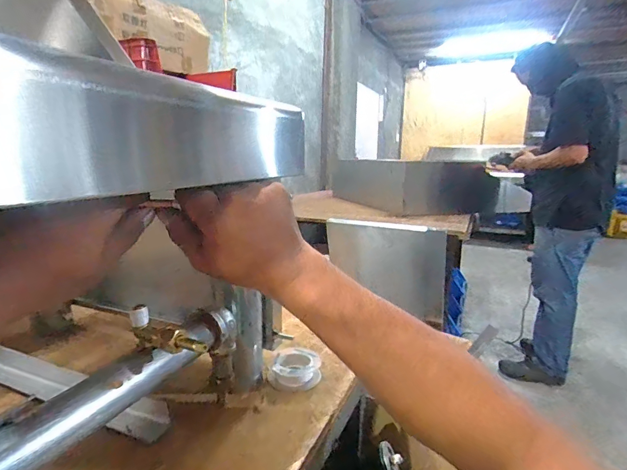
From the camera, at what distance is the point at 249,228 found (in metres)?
0.296

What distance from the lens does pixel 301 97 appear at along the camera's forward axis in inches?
110.53

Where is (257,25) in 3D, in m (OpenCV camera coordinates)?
(-0.322, -1.183, 2.171)

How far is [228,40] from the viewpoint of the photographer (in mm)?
1963

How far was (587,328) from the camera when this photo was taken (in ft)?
7.355

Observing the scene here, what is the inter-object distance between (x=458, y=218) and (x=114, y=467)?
1984 mm

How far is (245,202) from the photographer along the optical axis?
29.5 centimetres

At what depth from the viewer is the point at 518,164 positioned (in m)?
1.935

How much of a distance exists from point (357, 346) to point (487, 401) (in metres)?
0.103

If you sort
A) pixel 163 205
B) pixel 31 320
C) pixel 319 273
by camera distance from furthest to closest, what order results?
pixel 31 320, pixel 319 273, pixel 163 205

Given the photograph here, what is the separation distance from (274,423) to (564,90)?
1.920 metres

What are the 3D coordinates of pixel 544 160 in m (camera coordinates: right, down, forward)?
(1.060, -0.344, 1.813)

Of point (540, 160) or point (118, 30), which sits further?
point (540, 160)

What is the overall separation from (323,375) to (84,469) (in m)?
0.241

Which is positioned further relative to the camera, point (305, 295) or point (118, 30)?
point (118, 30)

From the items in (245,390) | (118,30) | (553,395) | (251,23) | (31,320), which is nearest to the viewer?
(245,390)

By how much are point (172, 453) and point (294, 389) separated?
0.140 m

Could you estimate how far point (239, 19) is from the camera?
200.9cm

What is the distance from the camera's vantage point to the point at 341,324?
0.317m

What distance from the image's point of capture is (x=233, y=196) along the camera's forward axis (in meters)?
0.294

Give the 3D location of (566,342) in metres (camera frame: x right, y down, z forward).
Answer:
(1.227, 0.521, 1.918)

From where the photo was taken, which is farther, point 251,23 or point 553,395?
point 251,23

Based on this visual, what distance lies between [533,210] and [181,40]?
72.32 inches
